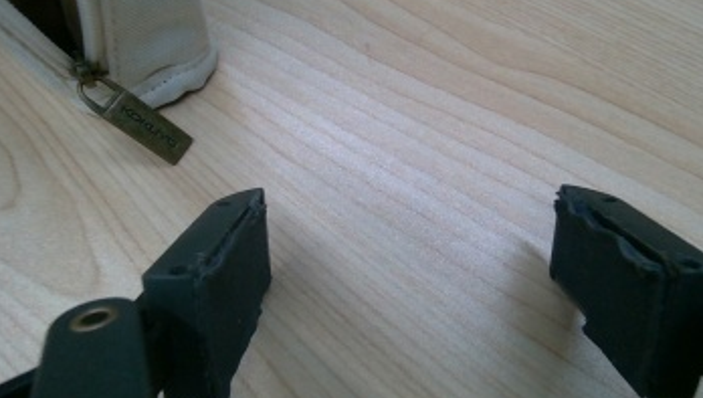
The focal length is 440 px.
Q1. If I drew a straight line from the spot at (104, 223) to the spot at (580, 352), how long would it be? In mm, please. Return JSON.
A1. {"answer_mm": 120}

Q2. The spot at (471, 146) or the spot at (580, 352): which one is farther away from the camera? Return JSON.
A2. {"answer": "spot at (471, 146)"}

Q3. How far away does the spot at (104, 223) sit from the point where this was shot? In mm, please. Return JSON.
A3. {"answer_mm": 116}

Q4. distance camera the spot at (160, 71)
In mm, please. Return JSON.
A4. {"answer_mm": 125}

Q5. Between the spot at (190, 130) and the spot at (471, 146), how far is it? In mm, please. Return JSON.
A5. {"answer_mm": 81}

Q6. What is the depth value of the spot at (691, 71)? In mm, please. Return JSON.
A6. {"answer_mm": 133}

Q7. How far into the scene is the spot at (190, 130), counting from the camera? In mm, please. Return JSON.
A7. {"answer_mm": 129}

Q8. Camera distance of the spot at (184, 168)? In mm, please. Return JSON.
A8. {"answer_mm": 123}

